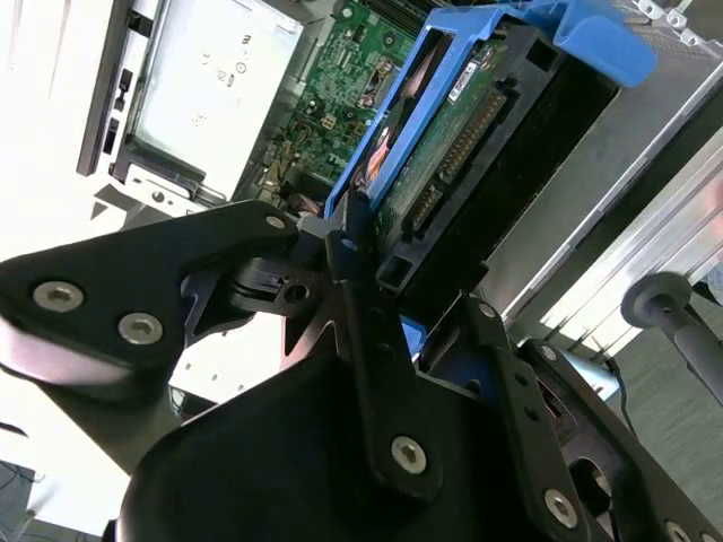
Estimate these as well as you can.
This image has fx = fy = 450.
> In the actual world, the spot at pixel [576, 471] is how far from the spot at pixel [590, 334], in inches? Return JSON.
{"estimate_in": 21.5}
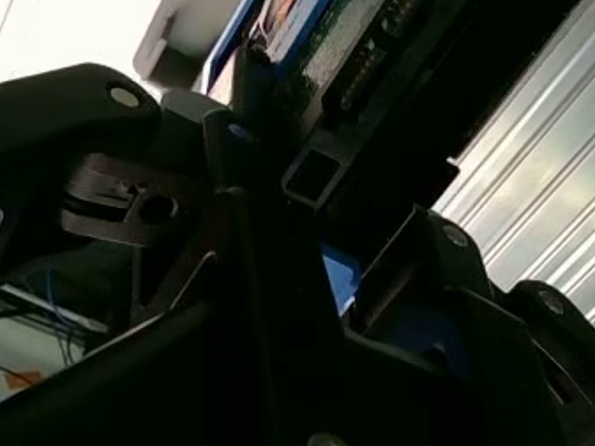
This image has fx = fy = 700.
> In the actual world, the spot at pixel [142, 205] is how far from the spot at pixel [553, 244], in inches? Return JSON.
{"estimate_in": 20.7}
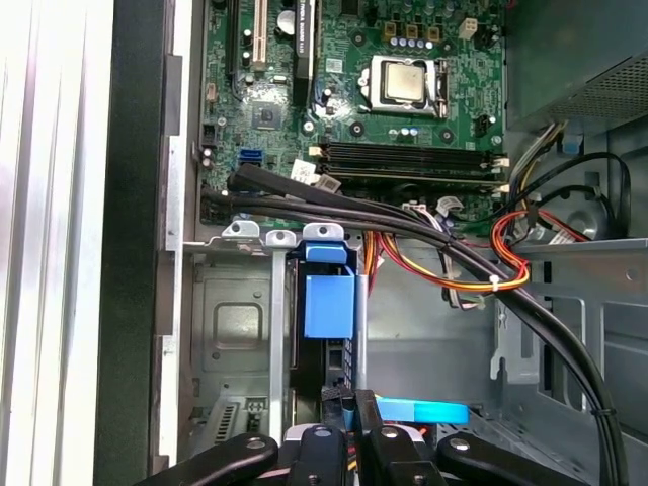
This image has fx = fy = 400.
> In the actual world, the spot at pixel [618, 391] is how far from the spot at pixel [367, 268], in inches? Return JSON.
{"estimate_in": 7.4}
